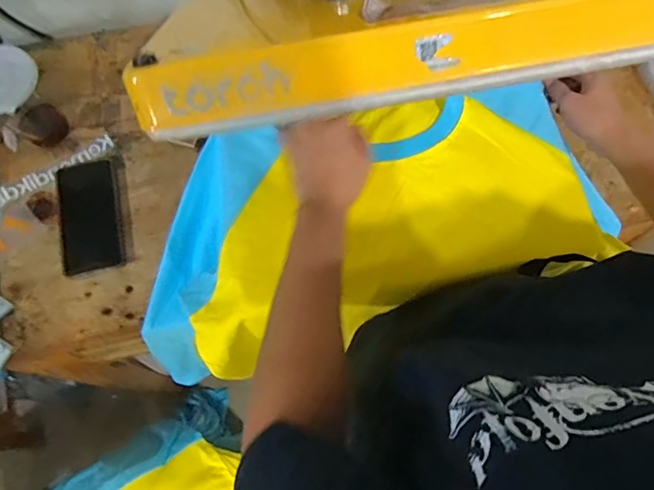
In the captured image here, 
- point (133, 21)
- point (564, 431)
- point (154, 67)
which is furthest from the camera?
point (133, 21)

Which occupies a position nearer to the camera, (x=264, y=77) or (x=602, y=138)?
(x=264, y=77)

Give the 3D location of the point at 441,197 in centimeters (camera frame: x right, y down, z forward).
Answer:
(12.4, -5.2, 52.2)

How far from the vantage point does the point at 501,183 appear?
52.3cm

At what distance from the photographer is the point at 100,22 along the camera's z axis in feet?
2.782

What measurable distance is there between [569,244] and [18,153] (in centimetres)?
73.5

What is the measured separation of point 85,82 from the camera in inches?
29.70

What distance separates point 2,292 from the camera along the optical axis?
2.097 feet

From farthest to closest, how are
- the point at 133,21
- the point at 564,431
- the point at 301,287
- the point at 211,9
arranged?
the point at 133,21 → the point at 211,9 → the point at 301,287 → the point at 564,431

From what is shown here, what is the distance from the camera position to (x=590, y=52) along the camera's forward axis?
283mm

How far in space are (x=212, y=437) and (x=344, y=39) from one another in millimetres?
861

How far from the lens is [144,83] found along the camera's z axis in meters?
0.273

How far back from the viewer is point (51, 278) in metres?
0.650

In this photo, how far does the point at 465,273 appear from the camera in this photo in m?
0.505

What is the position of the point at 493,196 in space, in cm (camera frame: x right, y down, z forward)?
(18.0, -5.2, 51.8)

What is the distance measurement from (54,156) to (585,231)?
703 millimetres

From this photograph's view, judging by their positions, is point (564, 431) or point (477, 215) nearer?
point (564, 431)

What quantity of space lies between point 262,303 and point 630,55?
36.3cm

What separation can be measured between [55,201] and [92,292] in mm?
147

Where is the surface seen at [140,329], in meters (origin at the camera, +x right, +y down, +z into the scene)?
(-0.233, 0.107, 0.633)

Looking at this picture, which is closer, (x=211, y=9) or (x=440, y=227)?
(x=440, y=227)

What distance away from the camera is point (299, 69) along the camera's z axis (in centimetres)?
27.1

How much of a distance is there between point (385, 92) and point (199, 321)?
0.344 meters
